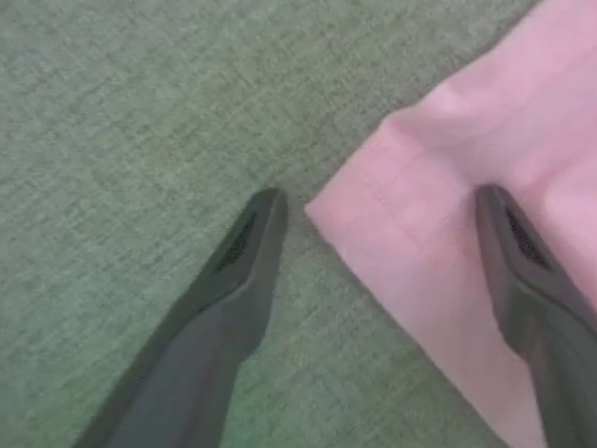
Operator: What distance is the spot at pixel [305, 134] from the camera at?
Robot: 11.4 centimeters
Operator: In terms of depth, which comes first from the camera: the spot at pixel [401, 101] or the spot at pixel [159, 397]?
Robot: the spot at pixel [159, 397]
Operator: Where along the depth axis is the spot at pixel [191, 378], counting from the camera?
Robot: 7.4 centimeters
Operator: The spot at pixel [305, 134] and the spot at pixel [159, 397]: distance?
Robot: 6.3 centimeters
